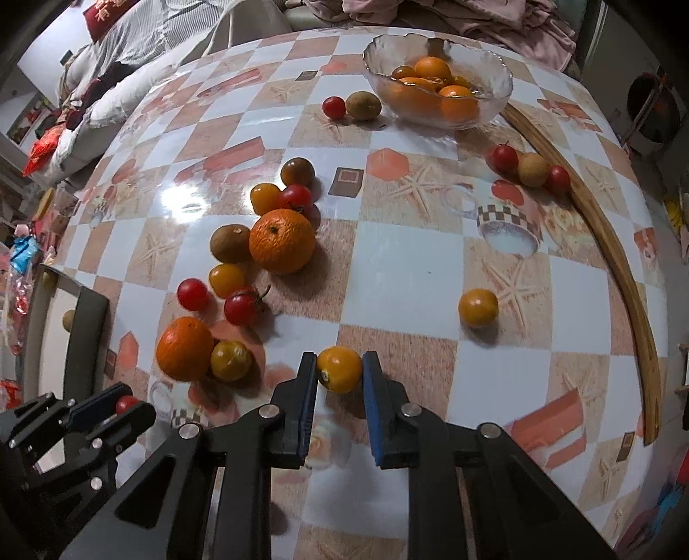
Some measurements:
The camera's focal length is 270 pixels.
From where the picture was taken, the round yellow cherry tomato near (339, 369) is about 10.9 cm away.
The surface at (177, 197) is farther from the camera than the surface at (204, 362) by 6.4 cm.
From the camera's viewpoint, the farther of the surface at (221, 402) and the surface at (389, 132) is the surface at (389, 132).
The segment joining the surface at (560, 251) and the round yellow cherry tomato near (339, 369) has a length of 16.5 cm.
